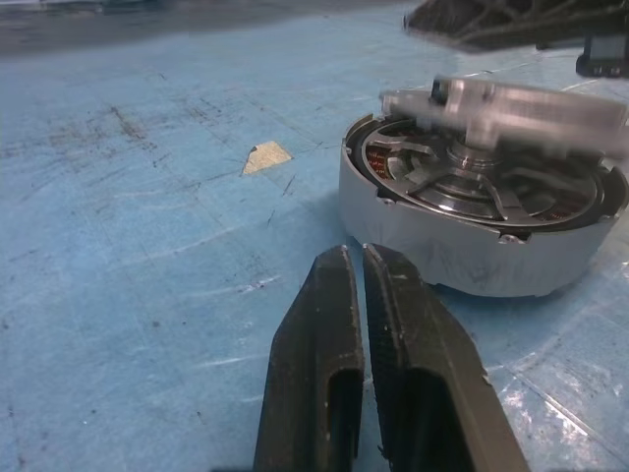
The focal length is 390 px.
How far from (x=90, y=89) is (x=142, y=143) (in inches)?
4.18

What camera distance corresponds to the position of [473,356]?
0.207 ft

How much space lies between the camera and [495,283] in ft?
0.37

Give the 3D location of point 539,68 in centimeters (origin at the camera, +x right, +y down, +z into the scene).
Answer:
(18.7, -14.2, 32.3)

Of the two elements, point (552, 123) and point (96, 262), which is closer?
point (552, 123)

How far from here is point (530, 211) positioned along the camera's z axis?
120 millimetres

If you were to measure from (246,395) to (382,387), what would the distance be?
0.142 ft

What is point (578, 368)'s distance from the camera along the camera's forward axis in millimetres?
105

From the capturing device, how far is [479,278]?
11.4cm

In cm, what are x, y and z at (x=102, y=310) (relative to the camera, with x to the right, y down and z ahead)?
(-6.6, 2.3, 12.0)

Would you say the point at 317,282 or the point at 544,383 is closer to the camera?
the point at 317,282

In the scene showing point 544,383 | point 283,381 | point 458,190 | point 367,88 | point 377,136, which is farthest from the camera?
point 367,88

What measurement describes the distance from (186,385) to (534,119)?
0.12 m

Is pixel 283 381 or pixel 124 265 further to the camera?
pixel 124 265

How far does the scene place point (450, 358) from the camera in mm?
62

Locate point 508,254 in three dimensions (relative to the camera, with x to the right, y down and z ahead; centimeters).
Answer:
(5.3, 0.5, 10.6)

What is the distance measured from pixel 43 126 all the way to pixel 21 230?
10.8 centimetres

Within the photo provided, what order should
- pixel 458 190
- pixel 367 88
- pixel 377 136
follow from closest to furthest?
1. pixel 458 190
2. pixel 377 136
3. pixel 367 88

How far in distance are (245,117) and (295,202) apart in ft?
0.32

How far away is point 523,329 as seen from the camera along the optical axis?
0.379 ft

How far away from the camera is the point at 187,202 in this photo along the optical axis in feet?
0.55

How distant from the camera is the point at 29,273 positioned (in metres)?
0.13

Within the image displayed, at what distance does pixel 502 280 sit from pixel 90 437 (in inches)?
4.50
